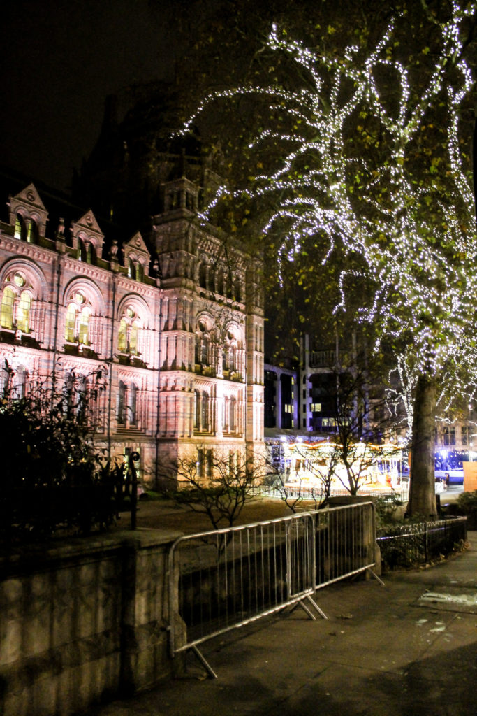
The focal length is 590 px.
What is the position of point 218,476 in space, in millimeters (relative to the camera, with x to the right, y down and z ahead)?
(-1319, 7985, 39625)

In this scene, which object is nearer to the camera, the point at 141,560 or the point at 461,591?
the point at 141,560

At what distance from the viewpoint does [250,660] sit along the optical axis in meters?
6.02

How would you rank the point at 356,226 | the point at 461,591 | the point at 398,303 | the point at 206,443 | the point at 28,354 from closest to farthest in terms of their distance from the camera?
the point at 461,591 < the point at 356,226 < the point at 398,303 < the point at 28,354 < the point at 206,443

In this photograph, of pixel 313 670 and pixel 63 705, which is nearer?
pixel 63 705

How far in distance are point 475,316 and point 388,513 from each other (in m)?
6.01

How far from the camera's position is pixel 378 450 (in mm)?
16641

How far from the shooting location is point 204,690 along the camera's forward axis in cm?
526

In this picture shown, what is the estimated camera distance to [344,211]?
14.7 metres

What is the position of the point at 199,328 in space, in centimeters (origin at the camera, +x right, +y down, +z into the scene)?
(-290, -220, 4353)

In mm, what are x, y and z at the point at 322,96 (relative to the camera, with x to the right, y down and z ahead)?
(1995, -6227, 13984)

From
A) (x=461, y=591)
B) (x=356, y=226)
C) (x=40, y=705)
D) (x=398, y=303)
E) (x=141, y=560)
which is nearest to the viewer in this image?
(x=40, y=705)

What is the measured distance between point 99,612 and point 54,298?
100 ft

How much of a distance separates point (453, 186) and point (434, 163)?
209 centimetres

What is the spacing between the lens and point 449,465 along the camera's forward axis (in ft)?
218

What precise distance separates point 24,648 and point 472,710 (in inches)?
141

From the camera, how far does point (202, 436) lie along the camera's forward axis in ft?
138

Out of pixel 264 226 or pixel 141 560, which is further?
pixel 264 226

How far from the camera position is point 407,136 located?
13.4 meters

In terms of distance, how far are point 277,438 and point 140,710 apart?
4817 centimetres

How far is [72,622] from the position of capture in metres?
4.78

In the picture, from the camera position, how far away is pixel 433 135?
15.9 m

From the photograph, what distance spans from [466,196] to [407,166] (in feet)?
7.87
